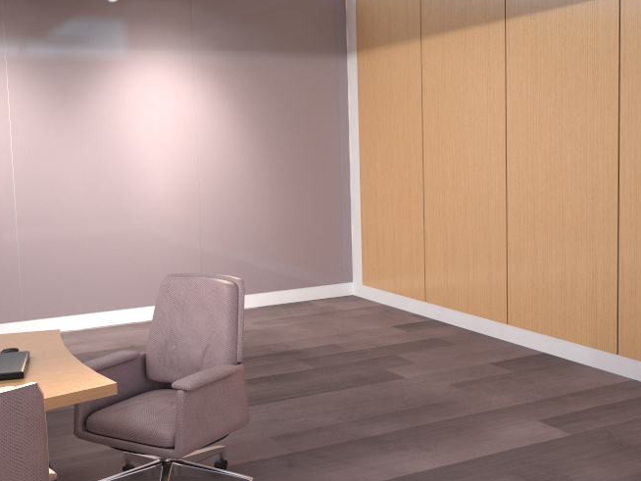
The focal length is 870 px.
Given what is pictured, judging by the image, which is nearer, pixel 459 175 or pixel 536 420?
pixel 536 420

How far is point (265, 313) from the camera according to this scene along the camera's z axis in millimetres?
7801

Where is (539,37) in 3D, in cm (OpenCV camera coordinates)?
(150, -139, 593)

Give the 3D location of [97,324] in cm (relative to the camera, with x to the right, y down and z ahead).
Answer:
(-191, 72, 747)

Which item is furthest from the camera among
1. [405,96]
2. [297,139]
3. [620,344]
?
[297,139]

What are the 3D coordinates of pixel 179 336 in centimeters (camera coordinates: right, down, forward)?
(-64, 43, 395)

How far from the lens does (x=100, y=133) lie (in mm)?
7321

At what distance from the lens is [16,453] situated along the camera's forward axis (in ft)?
7.45

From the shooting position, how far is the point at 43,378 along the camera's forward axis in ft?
10.1

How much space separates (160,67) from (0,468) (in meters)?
5.69

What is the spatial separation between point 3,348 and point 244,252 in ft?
14.9

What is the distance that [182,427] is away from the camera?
3.42 metres

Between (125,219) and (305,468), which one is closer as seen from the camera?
(305,468)

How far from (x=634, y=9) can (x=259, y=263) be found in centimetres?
414

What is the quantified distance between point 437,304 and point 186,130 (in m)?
2.66

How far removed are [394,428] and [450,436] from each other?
1.03ft

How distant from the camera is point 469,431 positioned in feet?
15.1

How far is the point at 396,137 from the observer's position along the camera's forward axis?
765 cm

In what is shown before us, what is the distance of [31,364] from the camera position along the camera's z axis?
10.7ft

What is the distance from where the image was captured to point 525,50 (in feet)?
19.9

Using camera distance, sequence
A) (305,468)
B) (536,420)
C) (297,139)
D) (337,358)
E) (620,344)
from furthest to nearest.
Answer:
(297,139)
(337,358)
(620,344)
(536,420)
(305,468)

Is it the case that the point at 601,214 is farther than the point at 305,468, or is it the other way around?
the point at 601,214

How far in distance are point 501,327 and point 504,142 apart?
140 centimetres
